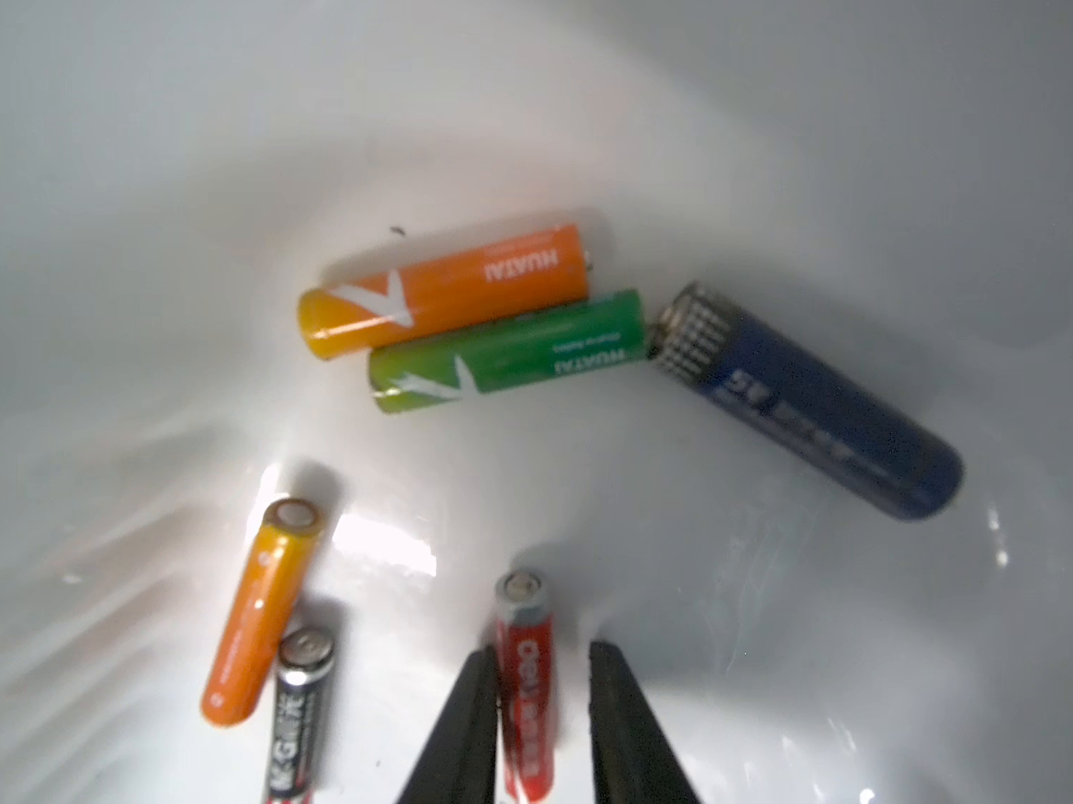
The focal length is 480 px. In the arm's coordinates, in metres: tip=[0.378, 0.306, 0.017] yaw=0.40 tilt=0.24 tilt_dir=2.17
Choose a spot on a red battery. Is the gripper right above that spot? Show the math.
Red battery: at (527, 616)
Spot straight below the gripper: (530, 661)
Error right in the picture ≈ 0.000 m
Error up in the picture ≈ 0.015 m
Picture right, in the arm's axes = (cos(yaw), sin(yaw)) = (cos(0.40), sin(0.40)) = (0.921, 0.389)
Picture up, in the arm's axes = (-sin(yaw), cos(yaw)) = (-0.389, 0.921)
Move = error right · picture right + error up · picture up = 0.000 · (0.921, 0.389) + 0.015 · (-0.389, 0.921) = (-0.006, 0.014) m
New position = tip + move = (0.378, 0.306) + (-0.006, 0.014) = (0.372, 0.320) m
Length of the move = √((-0.006)² + 0.014²) = 0.015 m
Lined up (within 0.02 m)? 0.015 < 0.02, so yes
